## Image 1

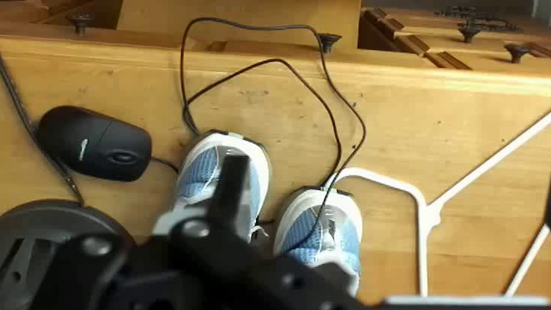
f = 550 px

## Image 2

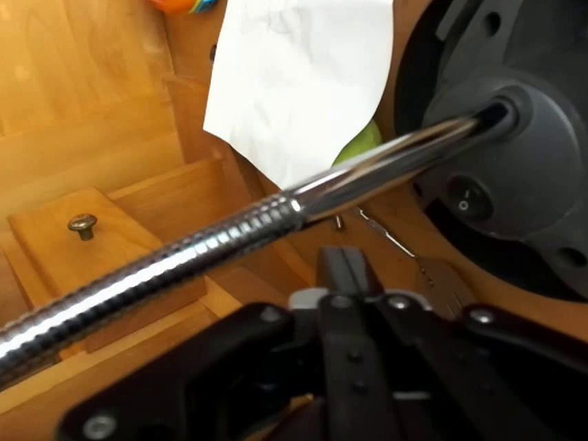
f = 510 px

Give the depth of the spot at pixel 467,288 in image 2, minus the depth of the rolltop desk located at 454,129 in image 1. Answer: -18.6 cm
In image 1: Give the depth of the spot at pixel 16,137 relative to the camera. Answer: around 54.6 cm
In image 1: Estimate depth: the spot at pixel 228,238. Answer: around 11.5 cm
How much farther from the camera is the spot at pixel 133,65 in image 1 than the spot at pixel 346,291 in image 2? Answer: 38.1 cm
